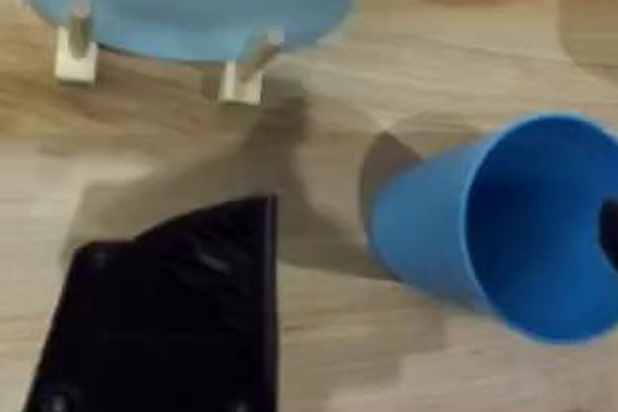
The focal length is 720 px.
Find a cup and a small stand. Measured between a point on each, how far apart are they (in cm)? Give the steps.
Cup: at (521, 225), depth ≈ 29.6 cm
Small stand: at (76, 48), depth ≈ 27.2 cm
Gap in the image plane ≈ 18.9 cm
Depth gap = 29.6 − 27.2 = 2.4 cm
Distance = √(gap in the image plane² + depth gap²) = √(18.9² + 2.4²) = 19.1 cm
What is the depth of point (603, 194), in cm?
26.1
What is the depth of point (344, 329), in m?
0.321
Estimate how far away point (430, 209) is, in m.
0.258
